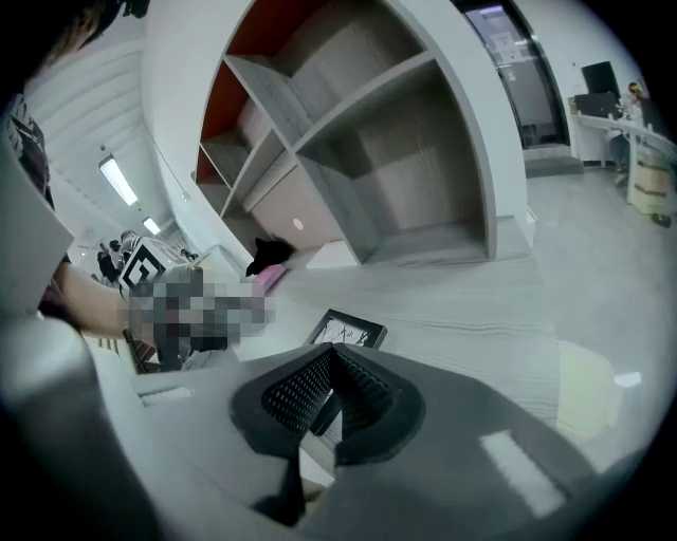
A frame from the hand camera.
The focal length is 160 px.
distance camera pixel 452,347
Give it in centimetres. 14.0 centimetres
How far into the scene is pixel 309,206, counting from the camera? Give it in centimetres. 49.4 centimetres
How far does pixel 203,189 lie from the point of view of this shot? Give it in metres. 0.565 metres
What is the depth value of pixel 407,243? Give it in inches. 12.9 inches
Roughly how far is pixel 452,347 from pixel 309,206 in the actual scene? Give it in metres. 0.500 metres
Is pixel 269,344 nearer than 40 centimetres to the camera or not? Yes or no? yes
